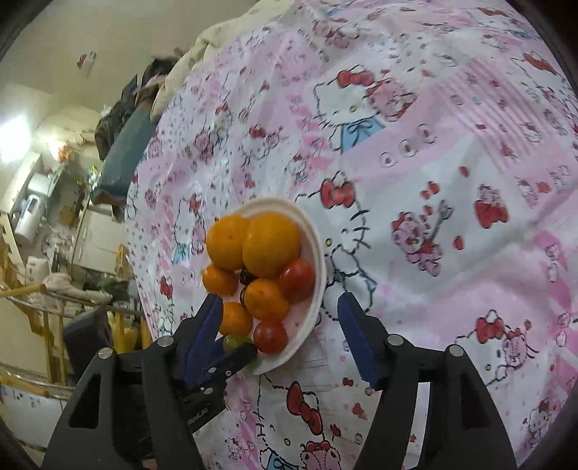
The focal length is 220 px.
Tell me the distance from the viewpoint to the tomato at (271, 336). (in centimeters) 18.2 centimeters
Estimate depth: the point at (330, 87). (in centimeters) 23.4 centimeters
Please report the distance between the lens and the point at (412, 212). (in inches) 5.7 inches
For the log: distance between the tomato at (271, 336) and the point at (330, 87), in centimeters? 29.6 centimeters
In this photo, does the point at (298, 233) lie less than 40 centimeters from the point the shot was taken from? yes
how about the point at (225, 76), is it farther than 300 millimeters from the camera yes
